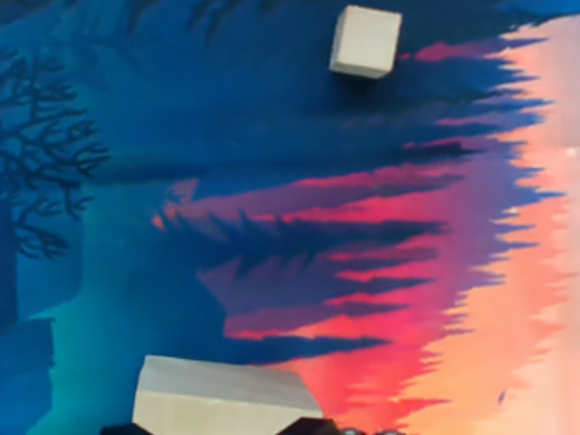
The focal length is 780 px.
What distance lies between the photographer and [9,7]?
0.938 ft

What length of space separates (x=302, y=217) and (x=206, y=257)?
40 millimetres

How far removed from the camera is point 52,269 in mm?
292

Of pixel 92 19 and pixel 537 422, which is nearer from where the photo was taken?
pixel 92 19

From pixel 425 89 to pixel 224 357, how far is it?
0.128m

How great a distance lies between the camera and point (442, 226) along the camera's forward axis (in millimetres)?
307

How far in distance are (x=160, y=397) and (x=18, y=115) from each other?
0.416 feet

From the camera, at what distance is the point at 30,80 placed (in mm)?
288

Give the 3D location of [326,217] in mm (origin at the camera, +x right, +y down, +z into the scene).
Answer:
(14, 0, 302)

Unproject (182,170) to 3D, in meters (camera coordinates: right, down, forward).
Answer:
(-0.041, -0.018, 0.296)

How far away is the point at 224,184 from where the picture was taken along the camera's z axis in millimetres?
297

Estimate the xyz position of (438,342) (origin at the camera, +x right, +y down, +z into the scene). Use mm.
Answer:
(58, 49, 310)

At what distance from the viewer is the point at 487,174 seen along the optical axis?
30.8cm

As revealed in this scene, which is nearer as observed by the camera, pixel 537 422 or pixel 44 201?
pixel 44 201

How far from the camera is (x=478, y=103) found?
0.307 m

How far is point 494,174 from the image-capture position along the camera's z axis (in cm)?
30.9

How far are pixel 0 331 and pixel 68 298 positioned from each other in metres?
0.029

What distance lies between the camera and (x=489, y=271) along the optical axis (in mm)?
310

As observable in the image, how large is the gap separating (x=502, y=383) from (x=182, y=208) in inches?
5.60

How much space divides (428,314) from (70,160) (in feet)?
0.492
